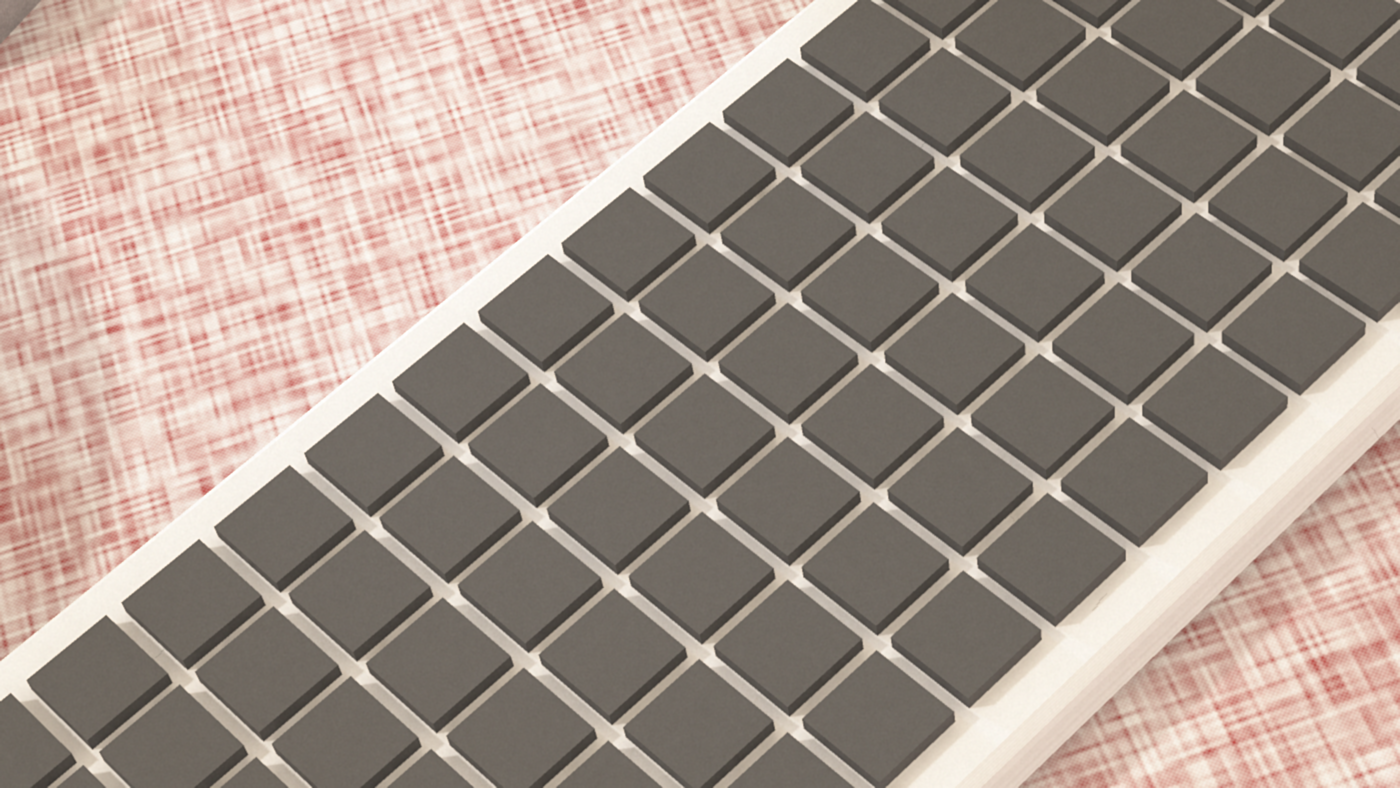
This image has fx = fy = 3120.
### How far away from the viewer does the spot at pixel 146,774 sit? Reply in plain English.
About 47.2 cm.

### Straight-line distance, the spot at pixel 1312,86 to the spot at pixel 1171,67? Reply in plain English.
I'd say 2.4 cm.

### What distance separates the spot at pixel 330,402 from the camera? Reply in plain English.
Maybe 51.3 cm.

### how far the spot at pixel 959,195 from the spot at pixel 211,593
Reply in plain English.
About 13.9 cm.

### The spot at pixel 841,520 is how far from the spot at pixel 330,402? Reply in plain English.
Best guess: 8.9 cm.

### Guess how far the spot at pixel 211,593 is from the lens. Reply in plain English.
I'd estimate 49.0 cm.

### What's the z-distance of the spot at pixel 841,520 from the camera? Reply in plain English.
48.7 cm from the camera.

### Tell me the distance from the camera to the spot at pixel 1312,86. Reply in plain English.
The camera is 52.4 cm from the spot at pixel 1312,86.

